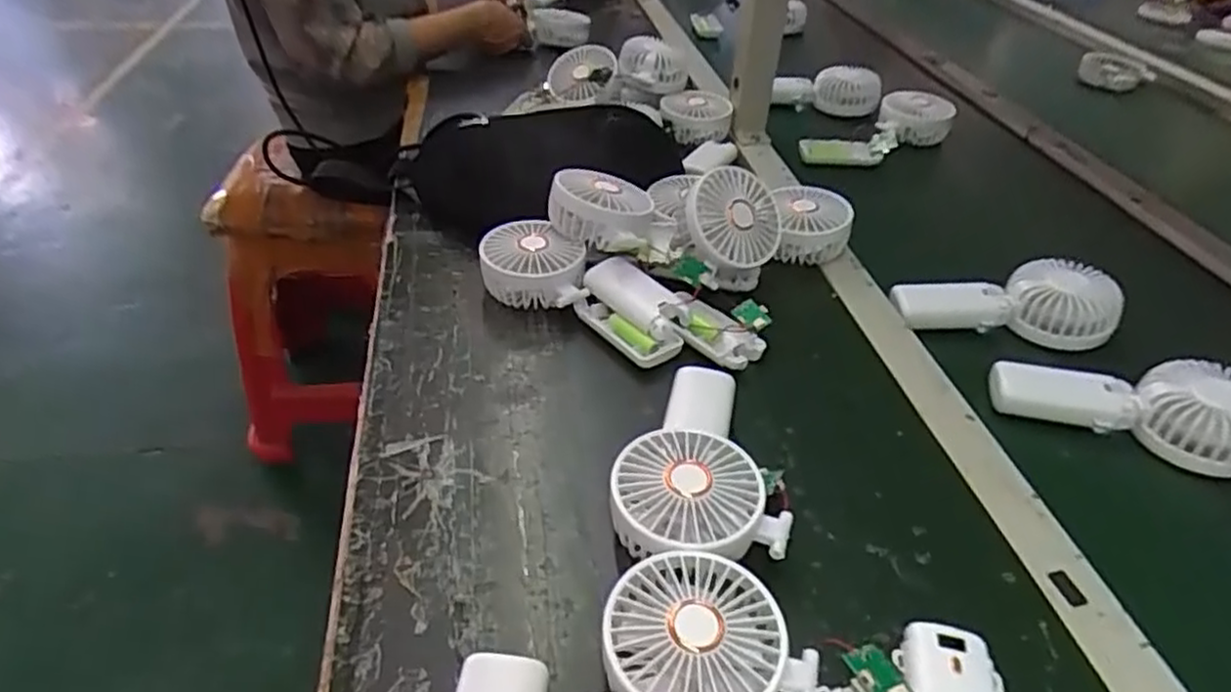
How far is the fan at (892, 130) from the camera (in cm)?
88.3
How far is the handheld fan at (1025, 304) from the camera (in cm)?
63.6
